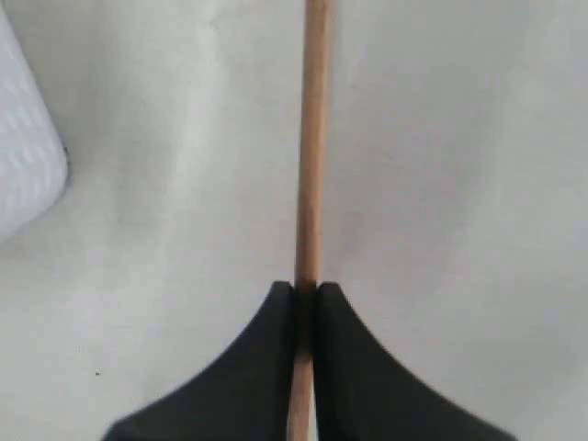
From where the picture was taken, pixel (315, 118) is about 14.2 cm away.
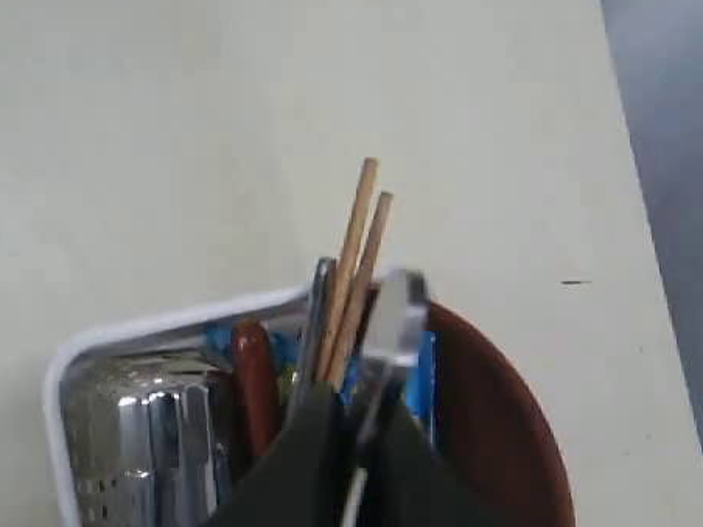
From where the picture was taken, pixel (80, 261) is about 31.3 cm away.
